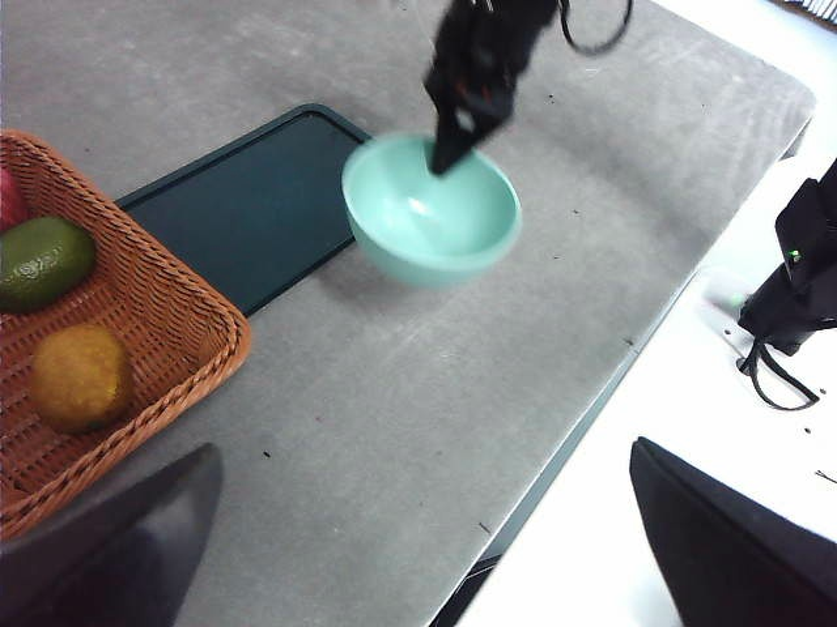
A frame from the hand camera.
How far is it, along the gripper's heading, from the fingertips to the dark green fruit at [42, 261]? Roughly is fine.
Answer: approx. 29 centimeters
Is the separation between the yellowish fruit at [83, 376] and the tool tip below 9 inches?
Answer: no
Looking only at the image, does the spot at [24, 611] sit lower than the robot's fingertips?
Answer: yes
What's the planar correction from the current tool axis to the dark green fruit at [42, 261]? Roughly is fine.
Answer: left by 27 centimeters, down by 4 centimeters
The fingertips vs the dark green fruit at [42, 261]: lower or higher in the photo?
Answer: lower
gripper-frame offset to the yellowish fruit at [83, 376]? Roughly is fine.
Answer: left by 21 centimeters, down by 9 centimeters, forward by 22 centimeters
